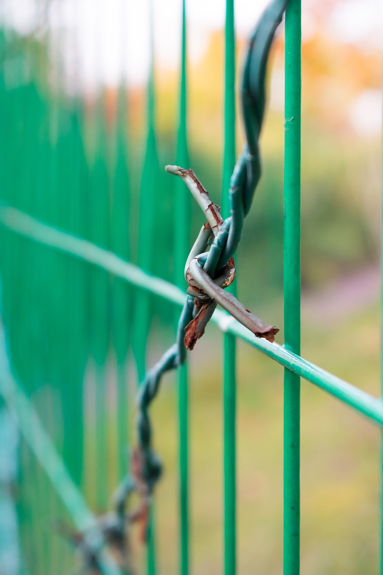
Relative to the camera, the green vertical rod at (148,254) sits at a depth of 604 millimetres.
